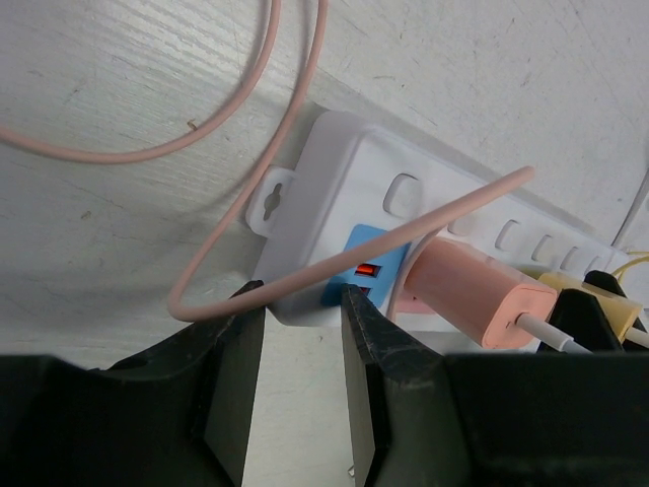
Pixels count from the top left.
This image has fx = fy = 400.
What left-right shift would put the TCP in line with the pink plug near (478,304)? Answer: right: 63 mm
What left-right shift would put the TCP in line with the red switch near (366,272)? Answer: right: 25 mm
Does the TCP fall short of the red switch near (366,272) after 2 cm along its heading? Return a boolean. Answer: false
